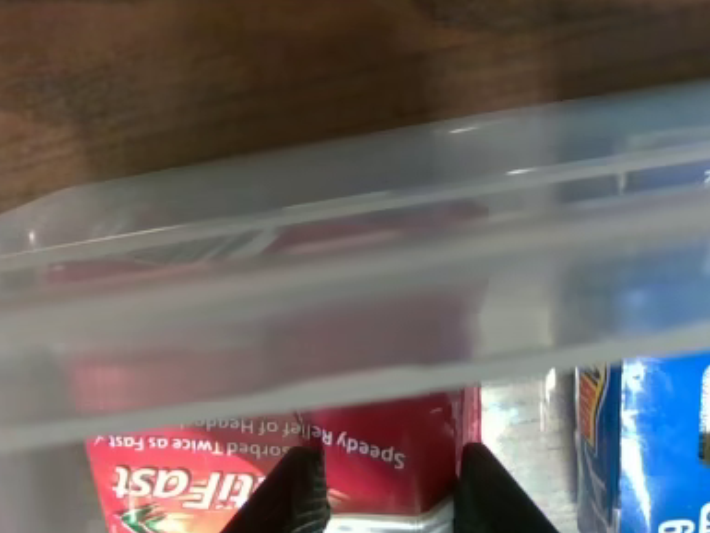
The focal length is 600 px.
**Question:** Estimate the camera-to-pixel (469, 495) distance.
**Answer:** 7.9 centimetres

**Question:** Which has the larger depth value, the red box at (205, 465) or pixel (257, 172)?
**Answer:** pixel (257, 172)

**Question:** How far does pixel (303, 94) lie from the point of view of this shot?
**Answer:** 11.7 centimetres

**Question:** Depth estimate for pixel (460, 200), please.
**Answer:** 11.9 centimetres

